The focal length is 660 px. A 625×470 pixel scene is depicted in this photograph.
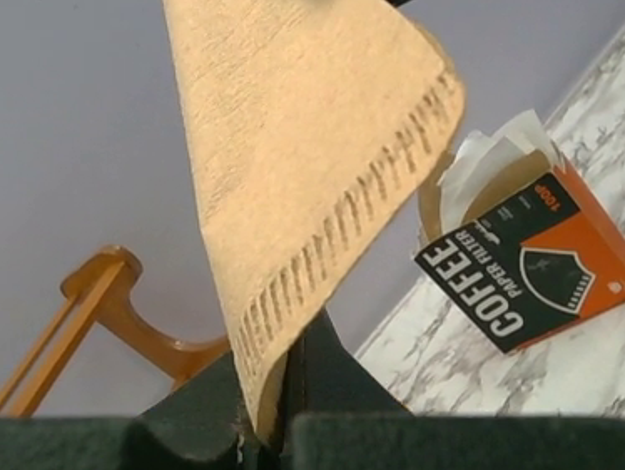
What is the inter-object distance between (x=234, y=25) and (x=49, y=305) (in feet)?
1.967

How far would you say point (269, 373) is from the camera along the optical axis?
8.3 cm

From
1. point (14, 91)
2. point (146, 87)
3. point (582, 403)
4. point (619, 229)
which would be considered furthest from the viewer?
point (146, 87)

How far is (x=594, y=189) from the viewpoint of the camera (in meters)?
0.652

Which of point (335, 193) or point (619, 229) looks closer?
point (335, 193)

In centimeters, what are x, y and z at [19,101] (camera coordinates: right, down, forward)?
(-26.9, -12.3, 60.3)

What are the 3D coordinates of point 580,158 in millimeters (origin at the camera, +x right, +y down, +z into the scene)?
(293, -84, 705)

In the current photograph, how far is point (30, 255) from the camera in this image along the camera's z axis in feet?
2.064

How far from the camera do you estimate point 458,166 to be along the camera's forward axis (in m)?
0.509

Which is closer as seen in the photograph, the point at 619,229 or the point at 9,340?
the point at 619,229

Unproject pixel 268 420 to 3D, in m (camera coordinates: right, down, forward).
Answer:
(-0.005, 0.023, 0.080)

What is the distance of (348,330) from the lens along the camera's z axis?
77.2cm

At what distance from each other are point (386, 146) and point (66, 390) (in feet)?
2.082

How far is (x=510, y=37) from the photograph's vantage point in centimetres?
78.9

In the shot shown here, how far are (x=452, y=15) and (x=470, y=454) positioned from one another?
2.582ft

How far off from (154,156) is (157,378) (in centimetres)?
22.5

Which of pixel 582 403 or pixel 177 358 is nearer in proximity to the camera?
pixel 582 403

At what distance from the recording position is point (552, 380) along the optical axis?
1.721 ft

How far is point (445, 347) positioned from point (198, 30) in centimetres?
58.4

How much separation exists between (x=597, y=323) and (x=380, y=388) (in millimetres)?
495

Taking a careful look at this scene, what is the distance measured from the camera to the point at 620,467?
0.032m

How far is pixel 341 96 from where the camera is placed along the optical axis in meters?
0.080

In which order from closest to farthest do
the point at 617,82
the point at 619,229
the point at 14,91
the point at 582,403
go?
the point at 582,403 → the point at 619,229 → the point at 14,91 → the point at 617,82
